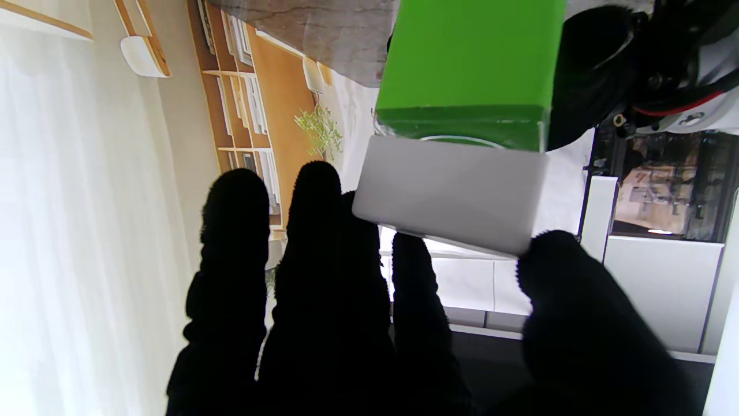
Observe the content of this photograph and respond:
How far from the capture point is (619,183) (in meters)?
3.668

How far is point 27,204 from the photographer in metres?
0.268

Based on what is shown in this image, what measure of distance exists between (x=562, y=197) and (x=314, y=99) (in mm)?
1492

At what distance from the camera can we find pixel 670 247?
135.26 inches

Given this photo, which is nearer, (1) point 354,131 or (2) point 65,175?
(2) point 65,175

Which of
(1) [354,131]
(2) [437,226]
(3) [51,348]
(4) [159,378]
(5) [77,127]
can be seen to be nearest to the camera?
(2) [437,226]

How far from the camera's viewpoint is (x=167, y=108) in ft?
1.278

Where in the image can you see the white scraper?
(450, 193)

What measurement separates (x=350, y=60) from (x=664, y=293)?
177.43 inches

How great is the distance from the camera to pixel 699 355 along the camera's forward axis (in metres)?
3.327

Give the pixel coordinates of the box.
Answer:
[467,58]

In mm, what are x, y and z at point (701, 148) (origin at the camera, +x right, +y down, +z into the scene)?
(3792, -687, 3441)

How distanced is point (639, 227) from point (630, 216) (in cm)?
15.1

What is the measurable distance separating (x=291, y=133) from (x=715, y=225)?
492.3 cm

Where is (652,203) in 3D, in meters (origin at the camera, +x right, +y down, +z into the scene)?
(3.339, -0.078, 3.577)

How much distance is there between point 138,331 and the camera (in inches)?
12.91

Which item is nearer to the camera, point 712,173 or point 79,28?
point 79,28

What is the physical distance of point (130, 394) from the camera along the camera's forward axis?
315 millimetres

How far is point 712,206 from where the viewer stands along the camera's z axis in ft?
11.225
